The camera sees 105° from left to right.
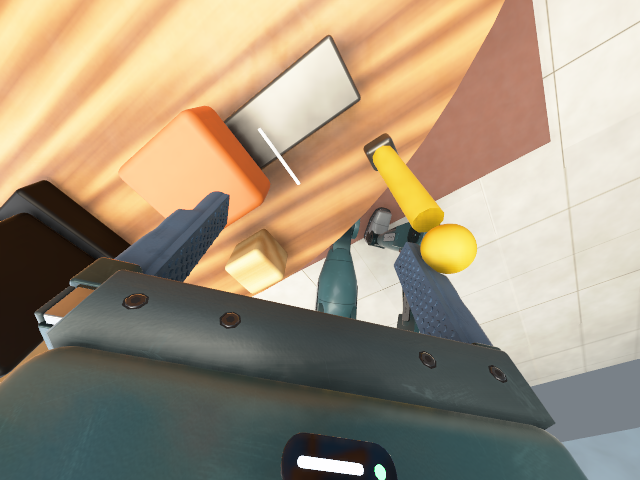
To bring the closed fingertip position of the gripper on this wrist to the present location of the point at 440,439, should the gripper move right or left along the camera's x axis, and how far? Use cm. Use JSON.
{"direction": "right", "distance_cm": 2.4}

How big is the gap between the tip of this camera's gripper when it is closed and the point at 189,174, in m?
0.125

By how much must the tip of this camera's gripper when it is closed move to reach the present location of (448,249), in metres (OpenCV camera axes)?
(0.065, 0.009, -0.030)

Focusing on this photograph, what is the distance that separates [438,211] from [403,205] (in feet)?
0.074

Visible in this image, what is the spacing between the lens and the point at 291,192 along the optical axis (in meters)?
0.330

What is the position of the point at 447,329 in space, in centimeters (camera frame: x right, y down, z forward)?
(5.2, 3.7, 10.1)

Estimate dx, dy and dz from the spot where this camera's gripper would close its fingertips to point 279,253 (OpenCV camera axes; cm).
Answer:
(-5.7, 2.4, 20.3)

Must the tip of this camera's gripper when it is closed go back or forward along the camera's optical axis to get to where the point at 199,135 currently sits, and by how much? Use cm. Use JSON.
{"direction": "forward", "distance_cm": 3.1}

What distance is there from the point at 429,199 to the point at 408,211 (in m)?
0.014

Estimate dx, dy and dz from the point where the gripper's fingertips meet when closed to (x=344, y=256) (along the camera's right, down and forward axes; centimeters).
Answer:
(6.9, 5.1, 53.0)

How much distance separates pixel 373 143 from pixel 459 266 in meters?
0.135

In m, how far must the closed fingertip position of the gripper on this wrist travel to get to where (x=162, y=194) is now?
0.148

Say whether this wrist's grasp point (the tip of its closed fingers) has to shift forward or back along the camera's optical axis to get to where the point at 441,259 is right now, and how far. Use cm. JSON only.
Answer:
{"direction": "back", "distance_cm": 2.7}

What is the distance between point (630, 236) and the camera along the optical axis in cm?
129.0

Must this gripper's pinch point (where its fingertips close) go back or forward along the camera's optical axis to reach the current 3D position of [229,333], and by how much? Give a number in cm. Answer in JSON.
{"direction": "back", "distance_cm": 9.9}

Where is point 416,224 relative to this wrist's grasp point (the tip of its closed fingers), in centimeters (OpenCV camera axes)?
(6.1, -0.5, 0.0)

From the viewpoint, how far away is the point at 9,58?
9.87 inches

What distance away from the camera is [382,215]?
116.8 centimetres

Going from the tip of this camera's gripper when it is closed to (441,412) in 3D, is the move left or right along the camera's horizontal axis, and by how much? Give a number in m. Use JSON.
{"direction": "right", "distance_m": 0.027}

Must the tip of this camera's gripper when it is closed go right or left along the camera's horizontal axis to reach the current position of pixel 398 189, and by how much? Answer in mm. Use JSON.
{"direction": "right", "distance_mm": 56}
